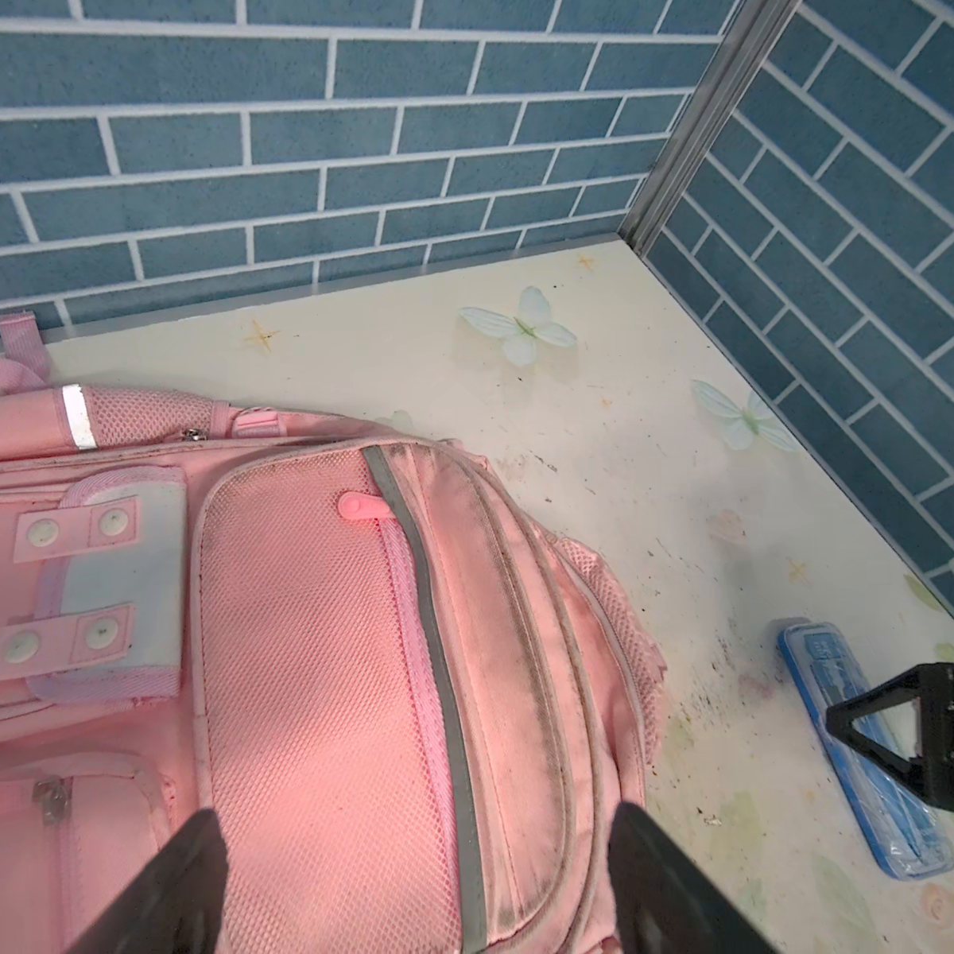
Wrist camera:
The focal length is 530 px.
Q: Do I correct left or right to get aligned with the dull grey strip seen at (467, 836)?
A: I'd say right.
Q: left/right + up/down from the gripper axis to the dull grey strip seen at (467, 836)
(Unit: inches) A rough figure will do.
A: The gripper should go 1 inch to the right and 5 inches down.
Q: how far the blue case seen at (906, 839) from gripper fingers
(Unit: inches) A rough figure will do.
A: I estimate 18 inches.
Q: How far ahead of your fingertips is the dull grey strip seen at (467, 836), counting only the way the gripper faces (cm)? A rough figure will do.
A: Around 8 centimeters to go.
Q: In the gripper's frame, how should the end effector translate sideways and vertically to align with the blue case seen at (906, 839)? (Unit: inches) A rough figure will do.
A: In the end effector's frame, pointing the fingers straight at the blue case seen at (906, 839) calls for a shift of 13 inches right and 10 inches down.
